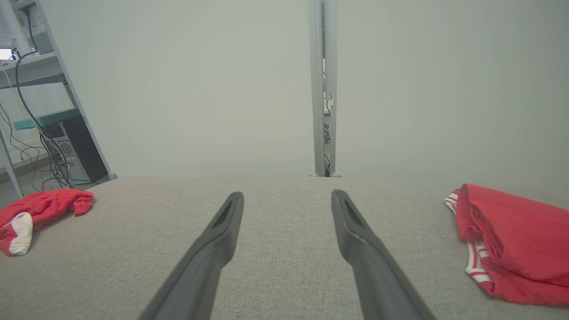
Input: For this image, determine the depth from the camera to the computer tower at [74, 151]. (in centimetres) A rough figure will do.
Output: Approximately 134 centimetres.
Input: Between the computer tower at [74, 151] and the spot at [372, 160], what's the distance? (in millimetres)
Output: It's about 1729 millimetres.
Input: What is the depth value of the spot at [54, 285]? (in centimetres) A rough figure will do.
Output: 26 centimetres, roughly.
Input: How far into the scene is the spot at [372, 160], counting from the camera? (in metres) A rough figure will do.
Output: It's roughly 0.71 metres from the lens.
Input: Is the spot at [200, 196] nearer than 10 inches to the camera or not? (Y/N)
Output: N
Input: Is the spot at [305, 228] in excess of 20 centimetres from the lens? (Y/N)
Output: Y
